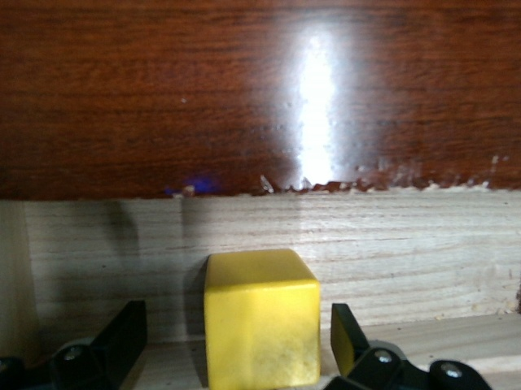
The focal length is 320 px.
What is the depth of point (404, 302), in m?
0.194
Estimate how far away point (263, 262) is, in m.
0.159
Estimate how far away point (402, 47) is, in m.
0.087
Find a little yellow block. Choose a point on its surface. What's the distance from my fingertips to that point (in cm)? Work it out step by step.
Where the fingertips would meet: at (241, 310), depth ~ 16.4 cm
Little yellow block: at (261, 292), depth ~ 13.1 cm
Forward = object depth - fingertip depth = 13.1 - 16.4 = -3.3 cm
Right of the fingertips ~ 1.0 cm
Down from the fingertips ~ -1.9 cm
Distance = sqrt(forward**2 + right**2 + down**2) = sqrt((-3.3)**2 + 1.0**2 + (-1.9)**2) = 3.9 cm
